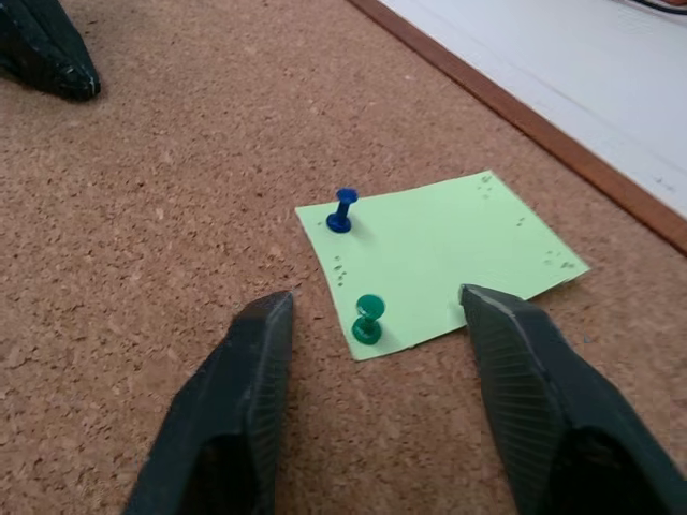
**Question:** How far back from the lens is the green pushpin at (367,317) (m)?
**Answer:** 0.098 meters

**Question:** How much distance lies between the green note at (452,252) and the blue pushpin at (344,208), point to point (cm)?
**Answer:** 3.6 centimeters

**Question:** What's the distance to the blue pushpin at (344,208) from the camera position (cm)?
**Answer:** 12.3 centimeters

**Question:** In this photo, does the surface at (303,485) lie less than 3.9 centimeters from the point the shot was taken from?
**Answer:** no

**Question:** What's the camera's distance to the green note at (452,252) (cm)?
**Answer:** 13.0 centimeters

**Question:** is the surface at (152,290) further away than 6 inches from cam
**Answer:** no

